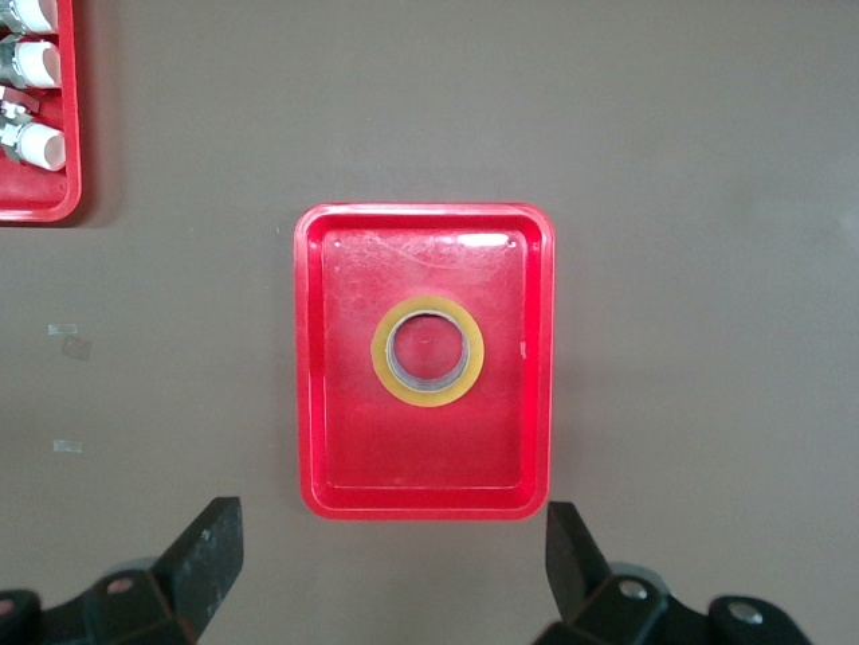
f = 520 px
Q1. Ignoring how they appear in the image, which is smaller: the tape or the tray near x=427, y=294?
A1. The tape

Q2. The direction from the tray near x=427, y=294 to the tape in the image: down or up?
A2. Down

